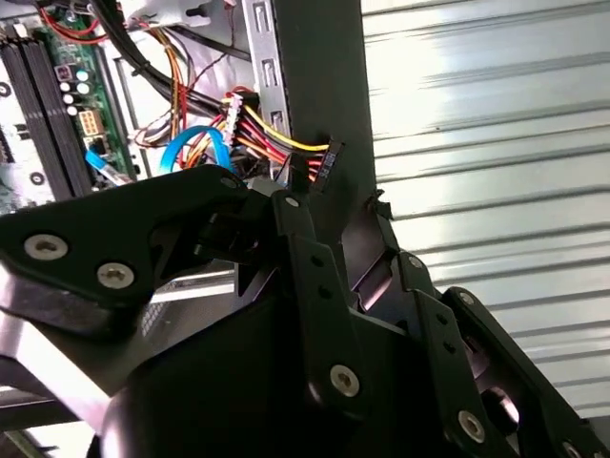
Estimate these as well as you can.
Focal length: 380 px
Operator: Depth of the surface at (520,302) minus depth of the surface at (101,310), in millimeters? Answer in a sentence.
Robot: Subtracting the depth of the surface at (101,310) from that of the surface at (520,302) gives 345 millimetres.
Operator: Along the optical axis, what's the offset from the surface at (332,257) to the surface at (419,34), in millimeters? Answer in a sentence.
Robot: From the viewpoint, the surface at (419,34) is farther than the surface at (332,257) by approximately 220 millimetres.
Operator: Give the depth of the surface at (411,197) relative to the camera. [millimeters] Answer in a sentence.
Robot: The z-distance from the camera to the surface at (411,197) is 365 millimetres.
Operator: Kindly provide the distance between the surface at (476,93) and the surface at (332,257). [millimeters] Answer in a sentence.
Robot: The direct distance between the surface at (476,93) and the surface at (332,257) works out to 305 millimetres.
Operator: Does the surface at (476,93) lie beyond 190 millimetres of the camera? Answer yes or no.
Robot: Yes.
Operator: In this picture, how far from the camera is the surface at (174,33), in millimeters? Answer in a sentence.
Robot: The distance between the lens and the surface at (174,33) is 311 millimetres.
